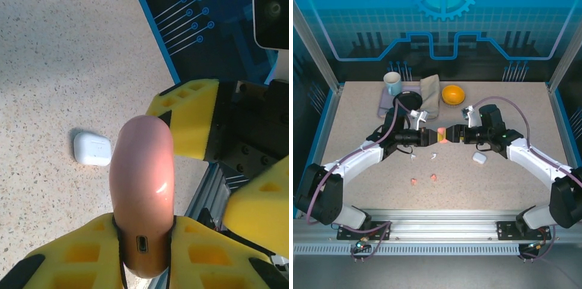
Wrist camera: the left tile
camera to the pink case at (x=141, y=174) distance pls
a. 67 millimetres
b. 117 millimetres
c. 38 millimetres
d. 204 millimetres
a. 67 millimetres
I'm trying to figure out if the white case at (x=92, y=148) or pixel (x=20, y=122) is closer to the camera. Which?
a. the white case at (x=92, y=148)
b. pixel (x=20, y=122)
b. pixel (x=20, y=122)
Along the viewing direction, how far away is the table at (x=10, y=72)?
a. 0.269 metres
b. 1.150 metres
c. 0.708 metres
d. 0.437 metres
a. 0.269 metres
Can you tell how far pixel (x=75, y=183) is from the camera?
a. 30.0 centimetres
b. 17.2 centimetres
a. 30.0 centimetres
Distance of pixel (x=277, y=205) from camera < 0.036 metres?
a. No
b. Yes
a. No
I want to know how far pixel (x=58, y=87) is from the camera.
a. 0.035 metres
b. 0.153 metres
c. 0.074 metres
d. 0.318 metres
d. 0.318 metres
